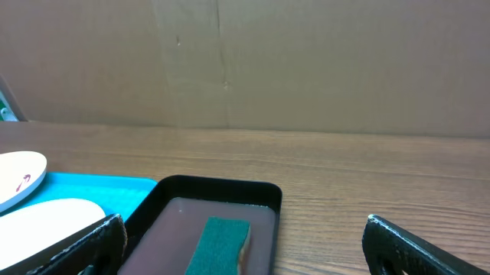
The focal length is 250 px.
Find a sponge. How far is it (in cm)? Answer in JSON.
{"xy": [217, 260], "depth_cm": 25.6}
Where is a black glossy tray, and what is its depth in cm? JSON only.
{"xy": [187, 198], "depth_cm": 39.2}
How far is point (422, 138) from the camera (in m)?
0.550
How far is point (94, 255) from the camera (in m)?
0.077
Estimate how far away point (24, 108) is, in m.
0.826
